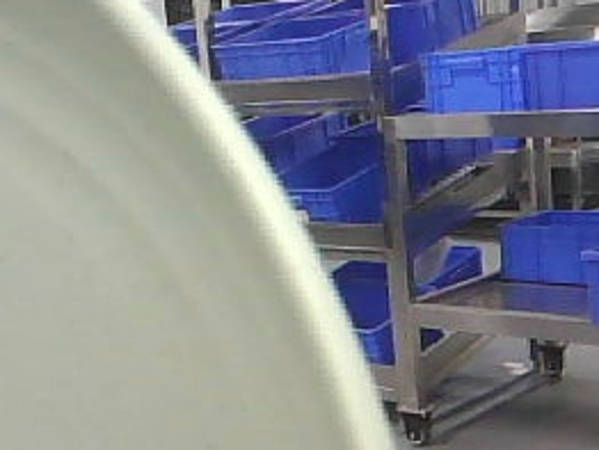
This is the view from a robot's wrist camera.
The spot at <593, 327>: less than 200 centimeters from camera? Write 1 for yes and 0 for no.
0
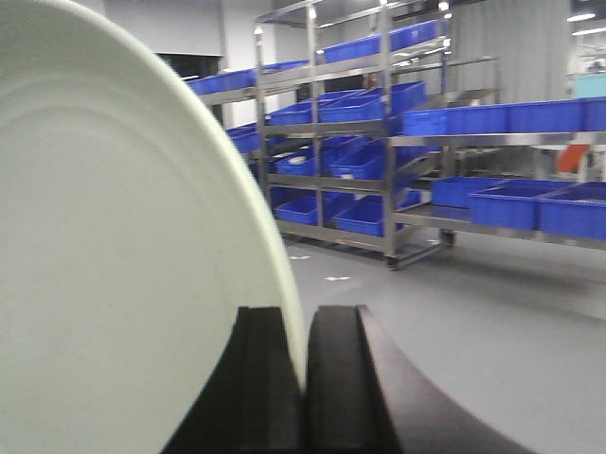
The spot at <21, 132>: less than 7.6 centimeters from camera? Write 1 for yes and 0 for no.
0
